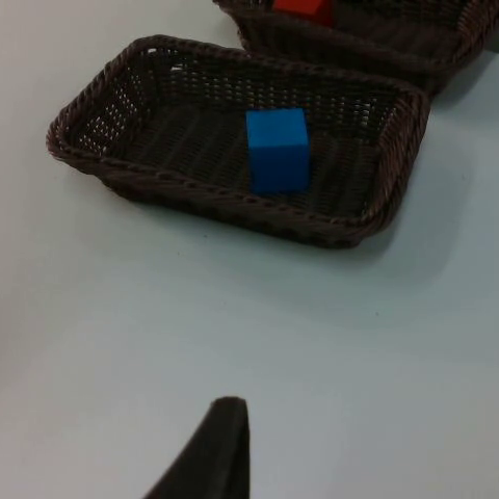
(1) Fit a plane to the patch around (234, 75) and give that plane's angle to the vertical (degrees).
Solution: 21
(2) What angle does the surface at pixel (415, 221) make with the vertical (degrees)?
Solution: 90
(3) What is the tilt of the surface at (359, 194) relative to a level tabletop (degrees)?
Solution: 1
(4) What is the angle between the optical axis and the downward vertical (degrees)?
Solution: 43
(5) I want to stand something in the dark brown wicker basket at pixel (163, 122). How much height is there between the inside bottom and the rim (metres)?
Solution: 0.051
